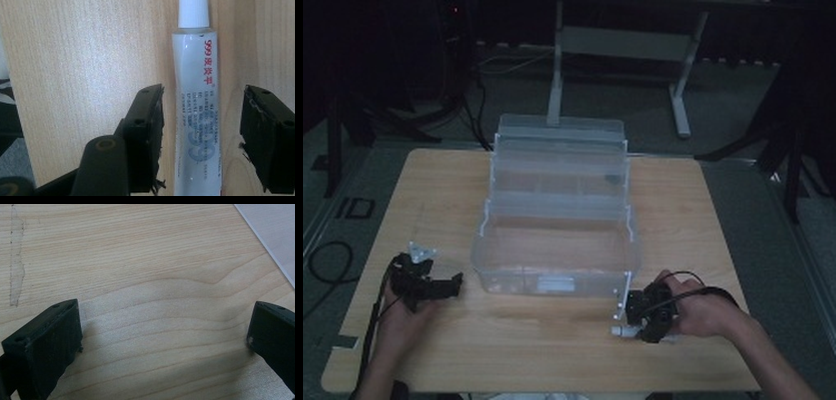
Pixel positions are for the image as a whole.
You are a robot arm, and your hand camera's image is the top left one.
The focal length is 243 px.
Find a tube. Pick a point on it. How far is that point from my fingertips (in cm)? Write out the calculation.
Where the fingertips would meet: pixel (197, 108), depth ≈ 11.2 cm
Tube: pixel (197, 111), depth ≈ 12.4 cm
Ahead = object depth − fingertip depth = 12.4 − 11.2 = 1.2 cm
Right of the fingertips ≈ 0.1 cm
Down from the fingertips ≈ 0.2 cm
Distance = √(ahead² + right² + down²) = √(1.2² + 0.1² + 0.2²) = 1.2 cm
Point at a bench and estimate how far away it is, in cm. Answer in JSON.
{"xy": [81, 28], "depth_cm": 12.9}
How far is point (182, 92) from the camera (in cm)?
12.1
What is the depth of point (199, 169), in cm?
13.9
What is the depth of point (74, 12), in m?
0.127
